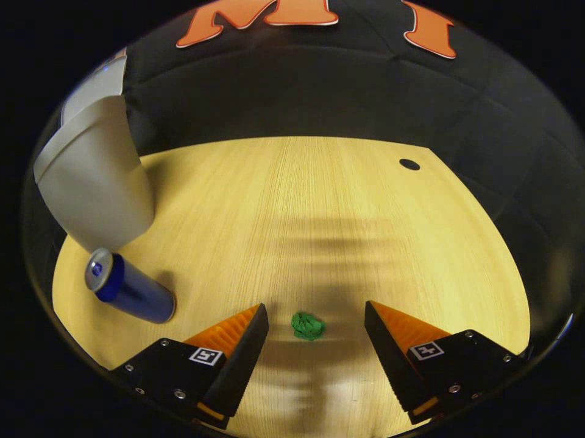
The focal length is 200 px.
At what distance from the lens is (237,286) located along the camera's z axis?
0.690ft

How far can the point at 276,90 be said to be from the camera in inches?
15.37

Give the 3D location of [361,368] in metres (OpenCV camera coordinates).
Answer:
(0.065, 0.170, 0.132)

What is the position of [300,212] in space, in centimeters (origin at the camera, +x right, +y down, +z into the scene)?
(1.2, -1.1, 28.6)

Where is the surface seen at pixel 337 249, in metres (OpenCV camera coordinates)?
(0.056, 0.043, 0.239)

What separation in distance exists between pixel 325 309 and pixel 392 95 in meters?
0.55

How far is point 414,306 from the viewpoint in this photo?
0.572 feet

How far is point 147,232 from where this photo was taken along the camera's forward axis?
0.29 m

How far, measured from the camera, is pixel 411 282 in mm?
196

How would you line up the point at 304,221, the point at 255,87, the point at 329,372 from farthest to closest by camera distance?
the point at 255,87 → the point at 304,221 → the point at 329,372

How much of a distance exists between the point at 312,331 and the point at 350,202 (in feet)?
0.72

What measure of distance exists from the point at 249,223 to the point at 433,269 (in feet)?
0.88

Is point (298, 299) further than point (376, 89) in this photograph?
No

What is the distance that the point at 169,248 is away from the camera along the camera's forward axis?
258 mm

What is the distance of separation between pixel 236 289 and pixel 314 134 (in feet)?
1.59

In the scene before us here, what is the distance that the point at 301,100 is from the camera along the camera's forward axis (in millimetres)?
410

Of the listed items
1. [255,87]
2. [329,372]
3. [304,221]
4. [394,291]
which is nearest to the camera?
[329,372]

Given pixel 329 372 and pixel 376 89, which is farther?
pixel 376 89

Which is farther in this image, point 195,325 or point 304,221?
point 304,221

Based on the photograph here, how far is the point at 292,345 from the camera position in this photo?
159 mm

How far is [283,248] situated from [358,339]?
0.497ft

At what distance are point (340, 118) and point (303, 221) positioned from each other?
14.52 inches

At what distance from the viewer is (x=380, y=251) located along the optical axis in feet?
0.76
